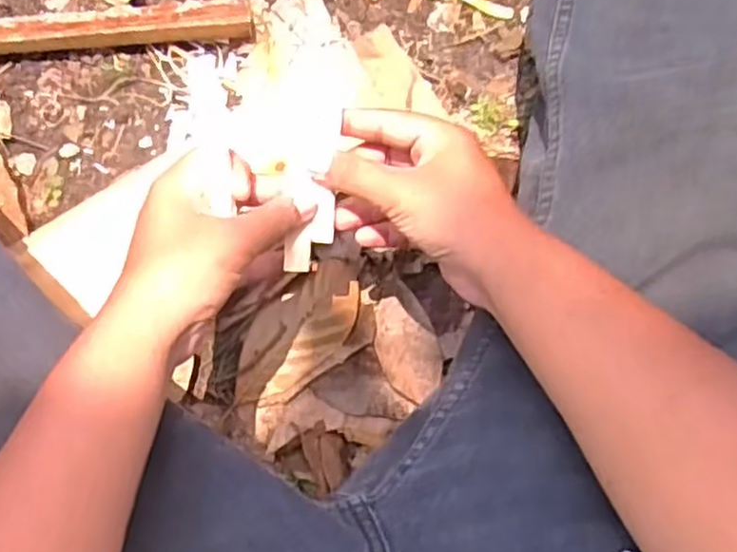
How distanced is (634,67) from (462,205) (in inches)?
6.15

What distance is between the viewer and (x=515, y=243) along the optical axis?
377 millimetres

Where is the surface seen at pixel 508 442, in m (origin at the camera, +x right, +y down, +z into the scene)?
(0.071, 0.087, 0.387)

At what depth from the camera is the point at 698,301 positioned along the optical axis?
1.234ft

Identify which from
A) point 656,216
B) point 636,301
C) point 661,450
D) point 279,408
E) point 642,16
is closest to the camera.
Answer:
point 661,450

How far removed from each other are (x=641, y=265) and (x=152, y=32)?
420mm

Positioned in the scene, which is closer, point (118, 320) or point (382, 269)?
point (118, 320)

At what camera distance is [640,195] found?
41.6 cm

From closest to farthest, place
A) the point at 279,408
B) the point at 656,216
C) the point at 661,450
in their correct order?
the point at 661,450 < the point at 656,216 < the point at 279,408

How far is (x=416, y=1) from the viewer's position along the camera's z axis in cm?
62.0

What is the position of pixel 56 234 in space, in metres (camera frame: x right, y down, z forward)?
(-0.247, -0.033, 0.560)

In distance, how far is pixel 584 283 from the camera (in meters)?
0.35

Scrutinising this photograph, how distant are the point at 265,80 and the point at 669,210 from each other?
33.9 cm

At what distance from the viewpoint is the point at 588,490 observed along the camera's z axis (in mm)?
359

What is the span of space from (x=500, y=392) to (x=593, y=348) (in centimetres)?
8.2

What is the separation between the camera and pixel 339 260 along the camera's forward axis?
0.57 m

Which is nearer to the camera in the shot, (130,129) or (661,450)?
(661,450)

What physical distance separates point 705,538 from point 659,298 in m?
0.14

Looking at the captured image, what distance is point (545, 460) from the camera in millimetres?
376

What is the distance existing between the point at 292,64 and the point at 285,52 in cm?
1.3

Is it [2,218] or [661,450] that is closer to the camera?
[661,450]

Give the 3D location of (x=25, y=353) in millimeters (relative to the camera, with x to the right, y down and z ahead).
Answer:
(-207, 47, 424)

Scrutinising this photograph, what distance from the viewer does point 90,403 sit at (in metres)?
0.33
